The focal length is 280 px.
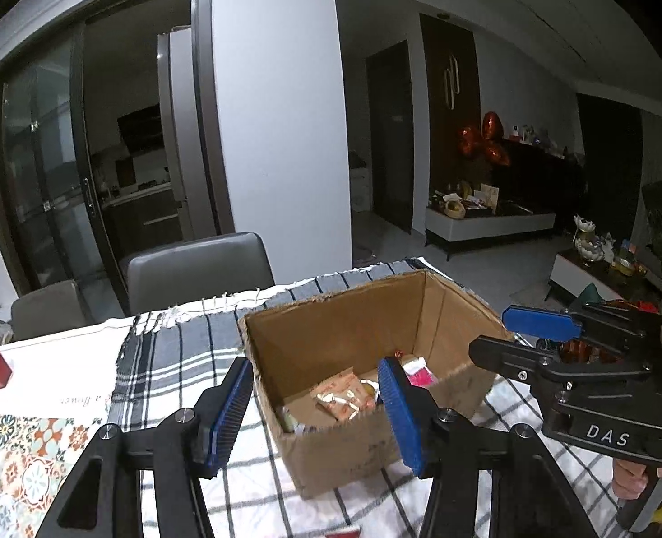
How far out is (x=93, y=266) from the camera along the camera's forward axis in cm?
118.4

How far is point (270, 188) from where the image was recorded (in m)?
1.27

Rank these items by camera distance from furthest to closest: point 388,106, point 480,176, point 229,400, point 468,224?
1. point 388,106
2. point 480,176
3. point 468,224
4. point 229,400

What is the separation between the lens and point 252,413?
0.32 meters

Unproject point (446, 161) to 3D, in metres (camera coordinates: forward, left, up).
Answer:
(2.315, -1.091, 1.019)

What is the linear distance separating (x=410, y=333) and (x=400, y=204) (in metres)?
2.86

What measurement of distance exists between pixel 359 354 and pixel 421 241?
2577mm

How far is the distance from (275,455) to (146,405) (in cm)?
22.4

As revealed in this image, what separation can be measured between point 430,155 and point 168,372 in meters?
2.54

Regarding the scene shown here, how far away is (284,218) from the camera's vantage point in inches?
53.65

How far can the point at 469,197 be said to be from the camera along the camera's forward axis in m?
2.35

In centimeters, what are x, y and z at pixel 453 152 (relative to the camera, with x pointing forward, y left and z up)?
(227.8, -116.0, 111.5)

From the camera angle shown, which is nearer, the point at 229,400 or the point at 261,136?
the point at 229,400

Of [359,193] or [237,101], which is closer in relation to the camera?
[237,101]

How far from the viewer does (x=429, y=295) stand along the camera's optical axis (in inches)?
13.53

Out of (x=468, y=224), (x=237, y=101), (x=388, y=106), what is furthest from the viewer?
(x=388, y=106)

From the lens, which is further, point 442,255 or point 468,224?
point 442,255

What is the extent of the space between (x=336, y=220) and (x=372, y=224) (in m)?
1.85

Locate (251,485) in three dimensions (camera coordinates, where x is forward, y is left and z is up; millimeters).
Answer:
(229, 86, -239)

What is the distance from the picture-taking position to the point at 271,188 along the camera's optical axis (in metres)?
1.27

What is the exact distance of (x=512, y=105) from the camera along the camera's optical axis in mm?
2225

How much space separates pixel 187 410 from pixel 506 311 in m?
0.19

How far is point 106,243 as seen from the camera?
1.15 meters
